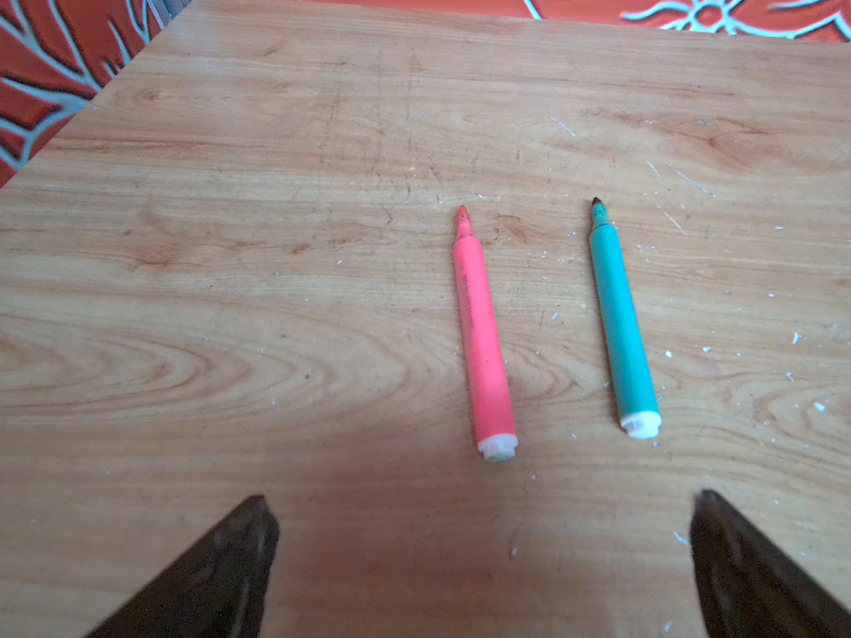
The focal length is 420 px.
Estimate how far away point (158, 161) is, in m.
0.26
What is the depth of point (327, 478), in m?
0.16
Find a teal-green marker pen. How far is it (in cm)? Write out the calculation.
Location: (623, 337)
Edges: (593, 221), (645, 438)
Size in the image = √((645 - 593)² + (438 - 221)²) = 223 px
Actual size ≈ 10.6 cm
Distance from the camera = focal length × actual size / size in the image = 420 × 10.6 / 223 = 20.0 cm
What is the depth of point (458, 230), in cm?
22.2
